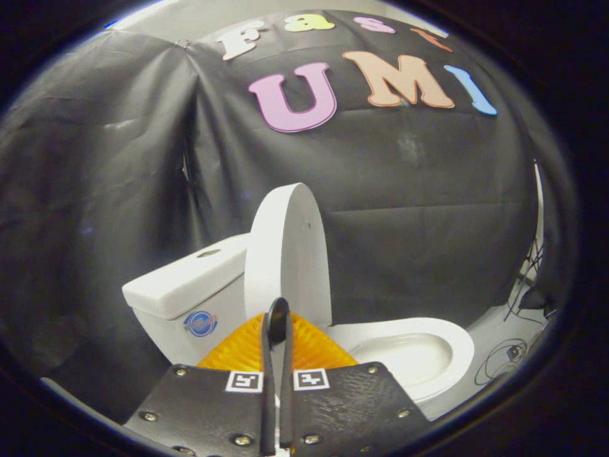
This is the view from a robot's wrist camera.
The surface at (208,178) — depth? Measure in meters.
0.65 meters
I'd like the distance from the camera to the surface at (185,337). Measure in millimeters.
185 millimeters
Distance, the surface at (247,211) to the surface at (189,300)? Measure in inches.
23 inches
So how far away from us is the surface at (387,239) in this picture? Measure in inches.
26 inches
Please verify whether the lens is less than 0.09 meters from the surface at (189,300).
no
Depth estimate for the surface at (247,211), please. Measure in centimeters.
75 centimeters
